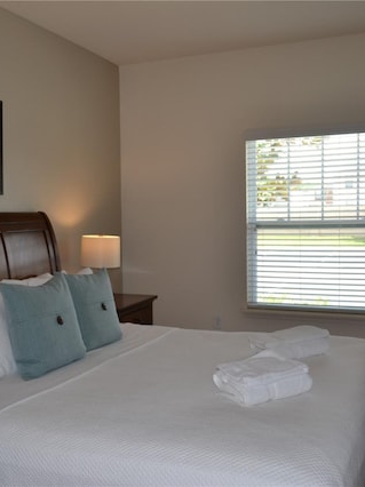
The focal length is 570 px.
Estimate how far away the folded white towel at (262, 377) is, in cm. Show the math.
Edges: (217, 389), (308, 367)
Actual size ≈ 37.4 cm
Size in the image = sqrt((308 - 217)^2 + (389 - 367)^2) = 94 px
Depth = focal length * actual size / size in the image = 570 * 37.4 / 94 = 226.8 cm
